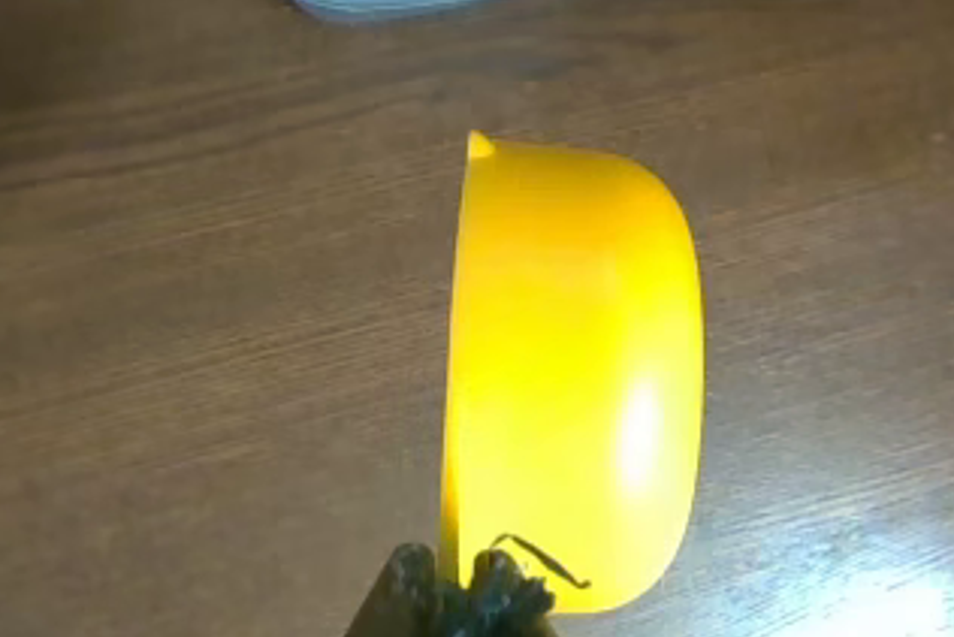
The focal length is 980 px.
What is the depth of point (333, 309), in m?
0.345
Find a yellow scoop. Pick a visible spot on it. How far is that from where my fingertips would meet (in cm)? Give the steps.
Where the fingertips would meet: pixel (460, 597), depth ≈ 9.5 cm
Yellow scoop: pixel (575, 400), depth ≈ 9.6 cm
Ahead = object depth − fingertip depth = 9.6 − 9.5 = 0.1 cm
Right of the fingertips ≈ 1.1 cm
Down from the fingertips ≈ -1.9 cm
Distance = √(ahead² + right² + down²) = √(0.1² + 1.1² + (-1.9)²) = 2.2 cm
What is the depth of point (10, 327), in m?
0.328
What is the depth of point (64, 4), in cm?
34.9
